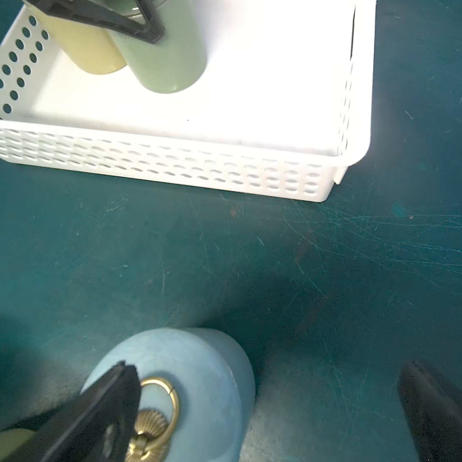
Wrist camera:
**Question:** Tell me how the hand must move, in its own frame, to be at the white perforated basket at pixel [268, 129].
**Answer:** 0.1 in right / 1.6 in up / 9.1 in forward

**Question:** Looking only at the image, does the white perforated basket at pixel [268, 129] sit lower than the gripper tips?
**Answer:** no

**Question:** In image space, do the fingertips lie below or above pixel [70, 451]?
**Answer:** above

